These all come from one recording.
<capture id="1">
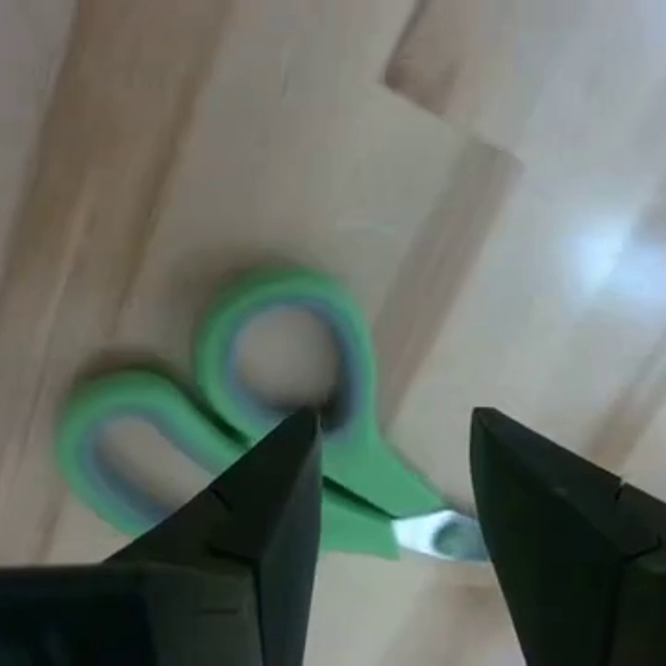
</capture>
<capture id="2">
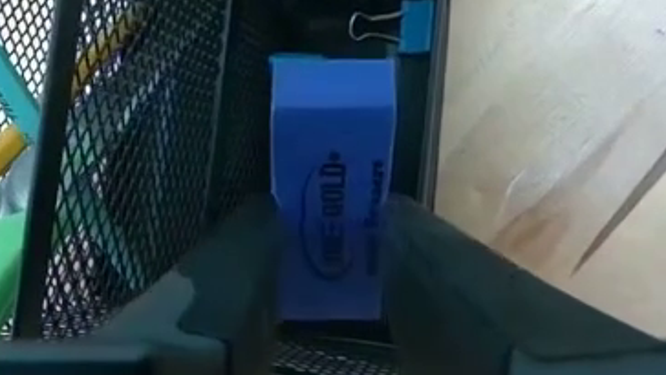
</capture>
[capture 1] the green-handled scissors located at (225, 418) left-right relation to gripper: Left
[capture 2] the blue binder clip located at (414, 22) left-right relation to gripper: Right
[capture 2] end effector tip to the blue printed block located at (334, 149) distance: 0.7 inches
